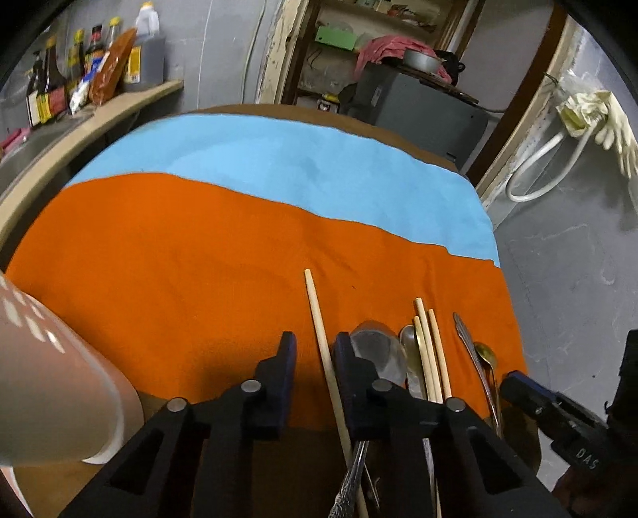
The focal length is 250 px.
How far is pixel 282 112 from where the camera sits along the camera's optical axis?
26.8 centimetres

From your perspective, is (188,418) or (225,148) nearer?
(188,418)

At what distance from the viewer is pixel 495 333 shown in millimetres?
176

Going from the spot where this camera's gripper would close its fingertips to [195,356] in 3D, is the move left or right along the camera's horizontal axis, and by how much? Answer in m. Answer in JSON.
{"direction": "left", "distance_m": 0.062}

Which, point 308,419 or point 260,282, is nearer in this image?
point 308,419

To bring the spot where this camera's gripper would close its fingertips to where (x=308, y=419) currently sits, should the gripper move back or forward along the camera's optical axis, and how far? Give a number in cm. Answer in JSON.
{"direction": "back", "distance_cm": 2.1}

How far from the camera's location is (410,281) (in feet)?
0.587

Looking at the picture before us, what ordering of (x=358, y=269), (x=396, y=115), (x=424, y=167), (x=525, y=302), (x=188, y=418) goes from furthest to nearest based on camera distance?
1. (x=396, y=115)
2. (x=525, y=302)
3. (x=424, y=167)
4. (x=358, y=269)
5. (x=188, y=418)

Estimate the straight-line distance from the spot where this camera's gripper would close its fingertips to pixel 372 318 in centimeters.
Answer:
4.4

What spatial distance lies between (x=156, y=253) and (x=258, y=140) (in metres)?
0.157

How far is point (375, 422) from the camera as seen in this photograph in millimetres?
69

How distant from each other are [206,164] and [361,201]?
0.462 ft

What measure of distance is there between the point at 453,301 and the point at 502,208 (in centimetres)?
73.0

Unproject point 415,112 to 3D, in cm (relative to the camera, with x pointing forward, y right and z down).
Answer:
(74.2, 39.1, -64.6)

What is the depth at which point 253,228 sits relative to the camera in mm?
163

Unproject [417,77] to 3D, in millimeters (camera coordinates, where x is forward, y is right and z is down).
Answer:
(639, 388, -760)

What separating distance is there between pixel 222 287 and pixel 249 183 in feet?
0.314

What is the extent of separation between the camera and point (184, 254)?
0.137 m

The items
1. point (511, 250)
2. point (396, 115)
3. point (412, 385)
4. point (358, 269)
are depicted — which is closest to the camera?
point (412, 385)

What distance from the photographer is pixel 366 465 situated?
0.098 metres

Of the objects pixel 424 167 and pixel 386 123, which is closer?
pixel 424 167

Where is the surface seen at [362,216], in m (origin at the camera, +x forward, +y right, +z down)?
(0.201, 0.040, -0.051)

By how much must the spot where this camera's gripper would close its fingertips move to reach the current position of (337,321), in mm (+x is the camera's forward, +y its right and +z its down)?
(14, 13, -8)

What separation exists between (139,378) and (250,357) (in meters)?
0.064

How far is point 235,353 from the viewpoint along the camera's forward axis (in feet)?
0.390

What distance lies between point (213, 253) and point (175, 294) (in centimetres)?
3.6

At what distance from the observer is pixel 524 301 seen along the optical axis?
540 mm
